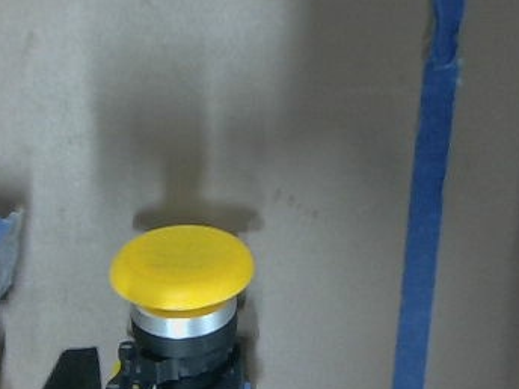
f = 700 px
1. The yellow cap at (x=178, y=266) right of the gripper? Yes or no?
no
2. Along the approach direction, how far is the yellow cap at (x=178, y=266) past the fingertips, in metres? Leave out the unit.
0.029
